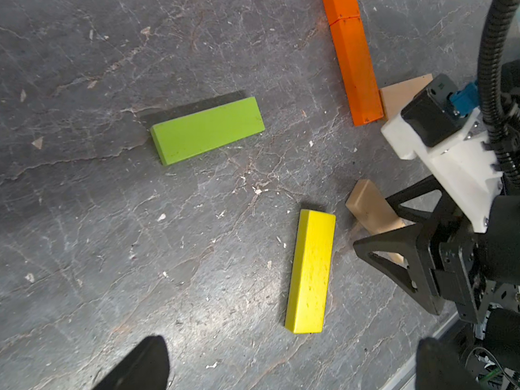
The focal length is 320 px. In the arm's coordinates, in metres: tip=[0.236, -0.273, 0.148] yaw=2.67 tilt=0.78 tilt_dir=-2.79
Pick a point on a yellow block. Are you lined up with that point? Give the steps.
Yellow block: pixel (311, 266)
Where the gripper would land if lowered vertically: (173, 273)
Error right in the picture ~ 0.102 m
Error up in the picture ~ -0.004 m
Picture right, in the arm's axes = (cos(yaw), sin(yaw)) = (cos(2.67), sin(2.67)) = (-0.891, 0.454)
Picture up, in the arm's axes = (-sin(yaw), cos(yaw)) = (-0.454, -0.891)
Move = error right * picture right + error up * picture up = 0.102 * (-0.891, 0.454) + (-0.004) * (-0.454, -0.891) = (-0.089, 0.050) m
Goal = tip + move = (0.236, -0.273) + (-0.089, 0.050) = (0.147, -0.223) m
Distance to move = sqrt((-0.089)**2 + 0.050**2) = 0.102 m
Lined up (within 0.02 m)? 0.102 >= 0.02, so no
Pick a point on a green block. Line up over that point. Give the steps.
Green block: pixel (201, 131)
Where the gripper would land if lowered vertically: (173, 273)
Error right in the picture ~ 0.013 m
Error up in the picture ~ 0.087 m
Picture right, in the arm's axes = (cos(yaw), sin(yaw)) = (cos(2.67), sin(2.67)) = (-0.891, 0.454)
Picture up, in the arm's axes = (-sin(yaw), cos(yaw)) = (-0.454, -0.891)
Move = error right * picture right + error up * picture up = 0.013 * (-0.891, 0.454) + 0.087 * (-0.454, -0.891) = (-0.051, -0.072) m
Goal = tip + move = (0.236, -0.273) + (-0.051, -0.072) = (0.185, -0.345) m
Distance to move = sqrt((-0.051)**2 + (-0.072)**2) = 0.088 m
Already lined up (within 0.02 m)? 0.088 >= 0.02, so no
